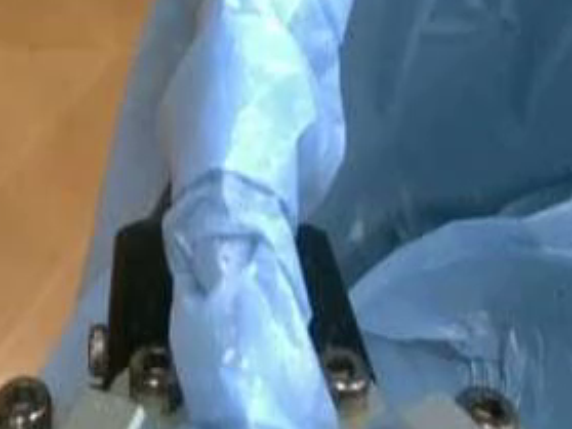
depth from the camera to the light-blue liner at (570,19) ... 216mm.
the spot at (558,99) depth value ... 228mm.
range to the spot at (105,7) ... 1043mm.
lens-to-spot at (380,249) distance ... 254mm.
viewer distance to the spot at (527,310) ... 241mm.
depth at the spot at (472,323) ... 246mm.
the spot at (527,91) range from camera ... 229mm.
